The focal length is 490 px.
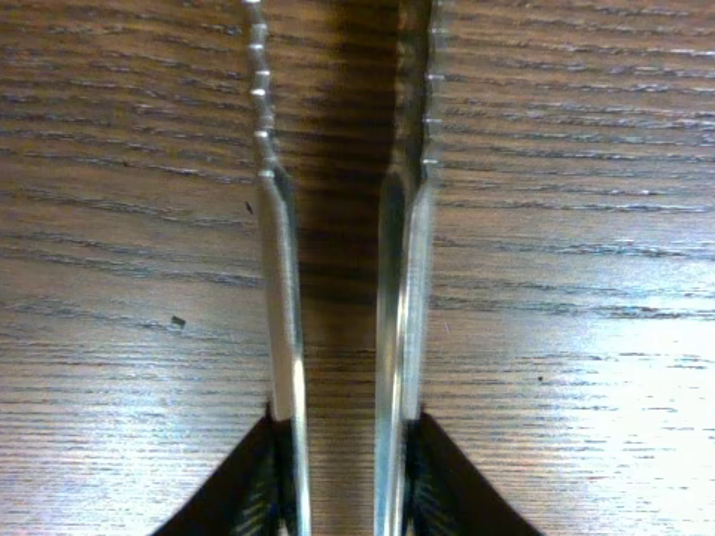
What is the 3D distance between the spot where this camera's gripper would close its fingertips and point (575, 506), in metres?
0.05

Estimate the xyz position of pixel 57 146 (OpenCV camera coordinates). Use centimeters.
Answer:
(-4.7, -1.9, 7.5)

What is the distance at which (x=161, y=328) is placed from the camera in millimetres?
88

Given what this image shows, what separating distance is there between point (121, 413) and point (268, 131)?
2.50 inches

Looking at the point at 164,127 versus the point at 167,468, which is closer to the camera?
the point at 164,127

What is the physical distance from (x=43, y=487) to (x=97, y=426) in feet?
0.07

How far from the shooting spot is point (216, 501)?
0.06m

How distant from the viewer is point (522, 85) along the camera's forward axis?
0.237 feet

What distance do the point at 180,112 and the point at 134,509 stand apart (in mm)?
87

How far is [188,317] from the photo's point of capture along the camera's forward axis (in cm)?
8.7

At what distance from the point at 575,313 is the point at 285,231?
5.3cm

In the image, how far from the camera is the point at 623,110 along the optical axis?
74mm

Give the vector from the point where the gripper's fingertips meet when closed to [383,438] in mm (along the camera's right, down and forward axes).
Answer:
(8, 0, 1)

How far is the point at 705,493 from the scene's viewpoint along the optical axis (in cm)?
10.4

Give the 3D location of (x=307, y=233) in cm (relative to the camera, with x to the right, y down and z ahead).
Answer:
(-0.8, -0.6, 8.1)

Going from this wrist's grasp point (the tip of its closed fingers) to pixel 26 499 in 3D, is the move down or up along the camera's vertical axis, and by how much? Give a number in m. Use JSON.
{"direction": "down", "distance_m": 0.017}

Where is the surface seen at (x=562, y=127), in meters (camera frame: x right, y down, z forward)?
(0.031, -0.022, 0.074)

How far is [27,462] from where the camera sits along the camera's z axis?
3.94 inches

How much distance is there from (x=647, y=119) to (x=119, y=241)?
0.285 ft

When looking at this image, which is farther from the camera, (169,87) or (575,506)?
(575,506)

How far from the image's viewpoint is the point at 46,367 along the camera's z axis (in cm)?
9.1

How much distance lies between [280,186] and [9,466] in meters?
0.09

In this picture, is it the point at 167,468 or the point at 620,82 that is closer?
the point at 620,82

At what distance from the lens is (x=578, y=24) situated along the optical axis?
69mm

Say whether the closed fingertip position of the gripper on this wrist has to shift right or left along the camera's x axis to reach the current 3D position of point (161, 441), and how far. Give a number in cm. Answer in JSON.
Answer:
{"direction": "left", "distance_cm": 3.8}
